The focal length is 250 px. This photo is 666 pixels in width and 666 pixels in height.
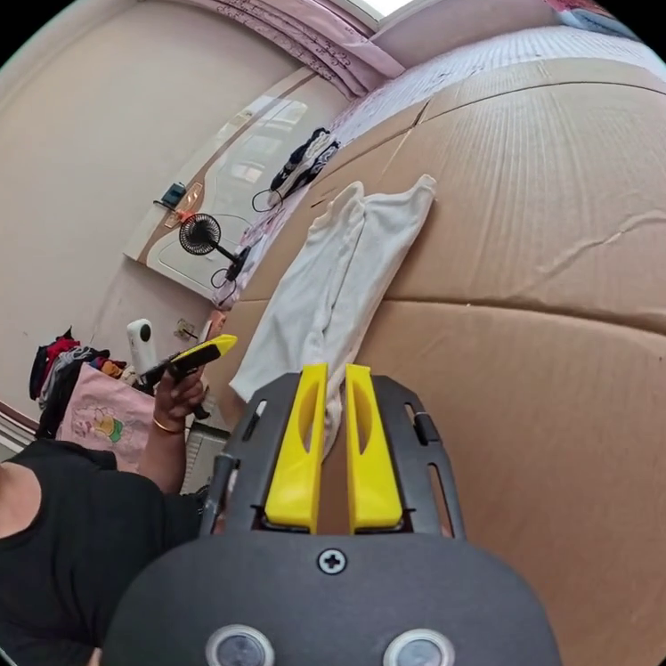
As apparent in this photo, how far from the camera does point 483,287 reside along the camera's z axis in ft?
0.874

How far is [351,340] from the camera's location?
14.59 inches

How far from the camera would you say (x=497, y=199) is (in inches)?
12.08

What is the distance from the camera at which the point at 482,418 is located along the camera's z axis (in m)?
0.202

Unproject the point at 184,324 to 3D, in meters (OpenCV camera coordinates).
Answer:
(-1.421, -0.120, 2.153)

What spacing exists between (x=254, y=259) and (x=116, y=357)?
1.778 m

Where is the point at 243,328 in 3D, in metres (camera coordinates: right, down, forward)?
(-0.344, -0.025, 0.926)

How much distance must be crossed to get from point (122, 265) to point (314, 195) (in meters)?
1.966

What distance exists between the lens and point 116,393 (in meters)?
1.397

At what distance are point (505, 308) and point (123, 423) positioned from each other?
225.8 cm

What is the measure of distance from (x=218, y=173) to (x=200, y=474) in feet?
8.668

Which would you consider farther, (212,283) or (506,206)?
(212,283)

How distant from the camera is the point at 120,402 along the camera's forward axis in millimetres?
1409

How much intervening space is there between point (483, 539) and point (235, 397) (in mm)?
679

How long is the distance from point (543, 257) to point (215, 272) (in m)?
2.225

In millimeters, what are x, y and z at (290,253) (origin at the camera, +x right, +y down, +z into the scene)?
(-160, -308, 931)

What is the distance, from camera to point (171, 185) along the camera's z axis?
5.915ft

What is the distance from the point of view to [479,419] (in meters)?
0.203

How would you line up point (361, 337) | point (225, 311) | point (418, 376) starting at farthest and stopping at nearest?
1. point (225, 311)
2. point (361, 337)
3. point (418, 376)

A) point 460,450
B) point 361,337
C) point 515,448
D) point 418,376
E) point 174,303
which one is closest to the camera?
point 515,448

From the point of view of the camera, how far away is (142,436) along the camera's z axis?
1.440 m

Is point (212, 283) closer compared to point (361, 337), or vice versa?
point (361, 337)

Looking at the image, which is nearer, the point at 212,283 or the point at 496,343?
the point at 496,343
